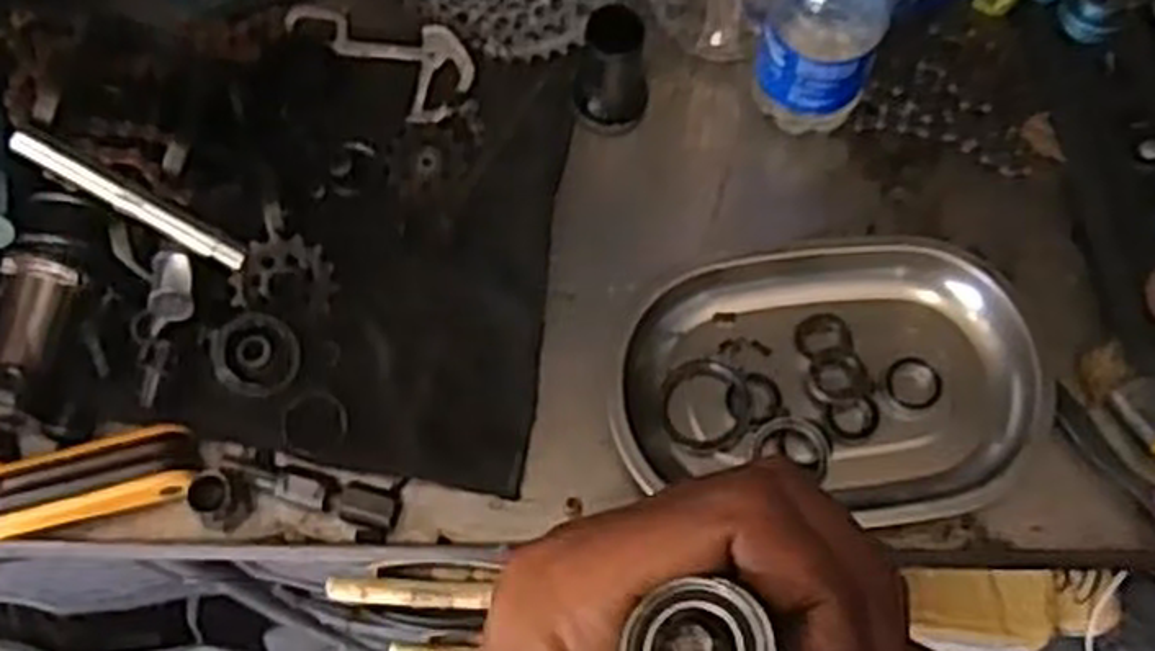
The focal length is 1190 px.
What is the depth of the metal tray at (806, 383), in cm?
61.9
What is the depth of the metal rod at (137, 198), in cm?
62.3
